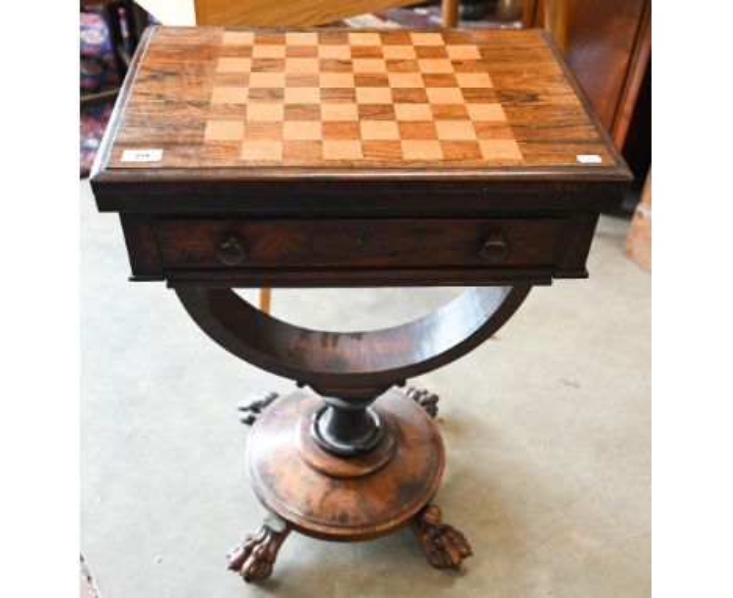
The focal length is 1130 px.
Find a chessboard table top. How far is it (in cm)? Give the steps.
Pixel: (351, 107)
Edge pixels: (116, 107), (591, 111)
Size in the image = √((591 − 116)² + (111 − 107)²) = 475 px
Actual size ≈ 54.8 cm
Distance = focal length × actual size / size in the image = 1130 × 54.8 / 475 = 130.4 cm
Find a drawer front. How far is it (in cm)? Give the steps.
Pixel: (359, 243)
Edge pixels: (158, 243), (556, 243)
Size in the image = 556 − 158 = 398 px
Actual size ≈ 45.0 cm
Distance = focal length × actual size / size in the image = 1130 × 45.0 / 398 = 127.8 cm
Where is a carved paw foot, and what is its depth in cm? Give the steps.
Pixel: (440, 539)
Edge pixels: (418, 514), (459, 567)
Size in the image = √((459 − 418)² + (567 − 514)²) = 67 px
Actual size ≈ 9.7 cm
Distance = focal length × actual size / size in the image = 1130 × 9.7 / 67 = 163.6 cm
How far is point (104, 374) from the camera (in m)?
1.920
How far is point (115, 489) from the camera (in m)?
1.720
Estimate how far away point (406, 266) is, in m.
1.303
